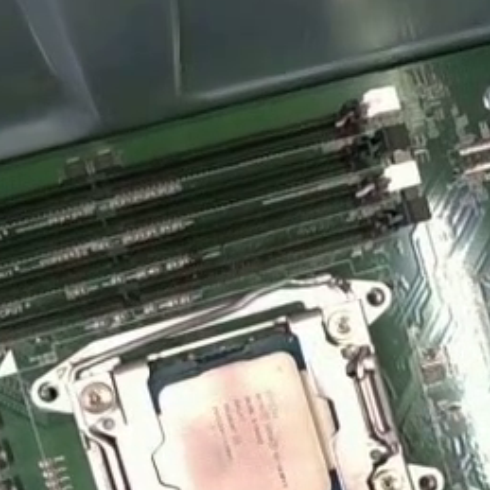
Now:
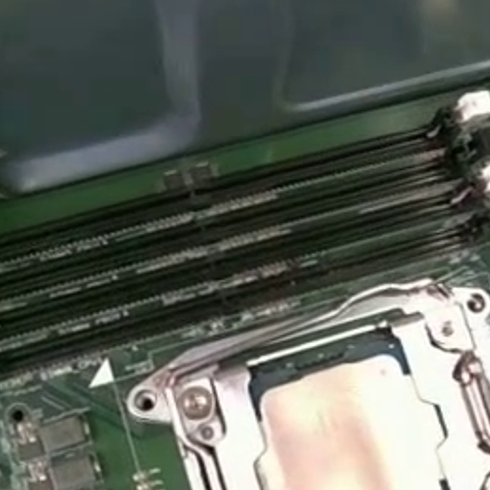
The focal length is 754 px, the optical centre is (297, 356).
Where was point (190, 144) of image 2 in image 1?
[91, 130]
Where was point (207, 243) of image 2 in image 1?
[110, 234]
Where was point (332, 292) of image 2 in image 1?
[234, 284]
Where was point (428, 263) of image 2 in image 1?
[331, 256]
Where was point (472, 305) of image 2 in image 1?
[371, 299]
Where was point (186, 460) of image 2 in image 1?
[88, 450]
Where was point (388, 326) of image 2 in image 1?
[287, 322]
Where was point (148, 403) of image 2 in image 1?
[52, 394]
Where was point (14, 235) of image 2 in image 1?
out of view
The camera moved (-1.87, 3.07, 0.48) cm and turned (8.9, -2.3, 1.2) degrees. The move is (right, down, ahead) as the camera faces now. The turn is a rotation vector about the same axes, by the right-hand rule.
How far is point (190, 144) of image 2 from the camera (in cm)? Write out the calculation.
Same point in image 1: (91, 130)
Lens distortion: small
With the camera's turn undone = (91, 130) rotated by (-8.9, 2.3, -1.2) degrees = (126, 258)
Disparity in y = 258 - 144 = 114 px
Pixels from centre = 258 - 356 = -98 px
Depth = (focal length * move down - pixels from centre * move ahead) / disparity = (754 * 3.07 - (-98) * 0.48) / 114 = (2314.78 - (-47.04)) / 114 = 2361.82 / 114 = 20.7 cm
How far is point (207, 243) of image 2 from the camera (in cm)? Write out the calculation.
Same point in image 1: (110, 234)
Lens distortion: small
With the camera's turn undone = (110, 234) rotated by (-8.9, 2.3, -1.2) degrees = (143, 356)
Disparity in y = 356 - 243 = 113 px
Pixels from centre = 356 - 356 = 0 px
Depth = (focal length * move down - pixels from centre * move ahead) / disparity = (754 * 3.07 - 0 * 0.48) / 113 = (2314.78 - 0) / 113 = 2314.78 / 113 = 20.5 cm
